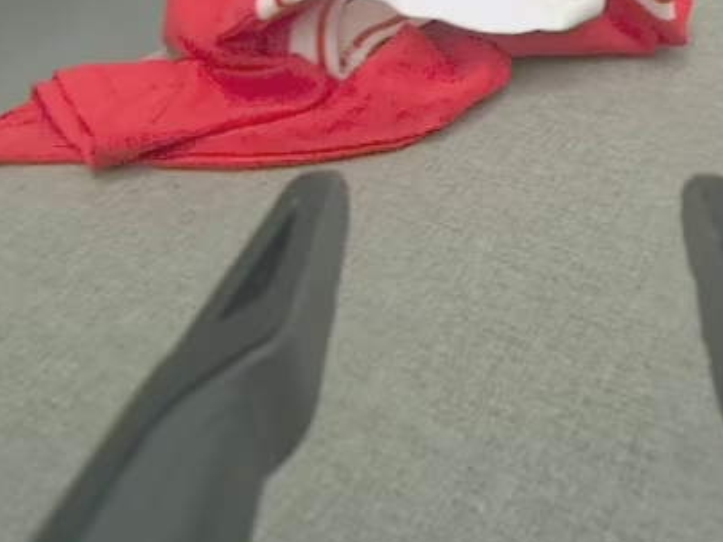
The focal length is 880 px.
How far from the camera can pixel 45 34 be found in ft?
4.373

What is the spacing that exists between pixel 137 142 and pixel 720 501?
9.00 inches

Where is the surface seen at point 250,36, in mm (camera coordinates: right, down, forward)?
(-41, -87, 332)

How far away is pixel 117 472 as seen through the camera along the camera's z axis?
0.255 ft

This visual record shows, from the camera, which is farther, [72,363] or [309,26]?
[309,26]

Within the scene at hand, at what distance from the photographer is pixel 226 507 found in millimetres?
80

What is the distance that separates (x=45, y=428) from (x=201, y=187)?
0.097 m

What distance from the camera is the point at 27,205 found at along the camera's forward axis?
32.8 centimetres

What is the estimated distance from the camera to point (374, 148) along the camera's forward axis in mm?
315

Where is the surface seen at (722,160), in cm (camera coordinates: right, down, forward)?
(12.6, -3.7, 29.1)

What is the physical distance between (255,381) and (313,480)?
0.143m

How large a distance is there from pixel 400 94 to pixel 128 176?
0.329 ft

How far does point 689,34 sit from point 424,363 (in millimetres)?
226

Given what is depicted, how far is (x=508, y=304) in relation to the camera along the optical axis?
0.830 feet

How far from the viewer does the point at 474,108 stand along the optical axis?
1.093ft

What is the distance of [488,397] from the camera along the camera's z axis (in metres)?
0.231

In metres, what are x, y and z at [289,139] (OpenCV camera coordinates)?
(-0.025, -0.047, 0.317)

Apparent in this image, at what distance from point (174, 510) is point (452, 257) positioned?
0.200 metres

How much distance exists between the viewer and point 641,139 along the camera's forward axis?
0.306 metres
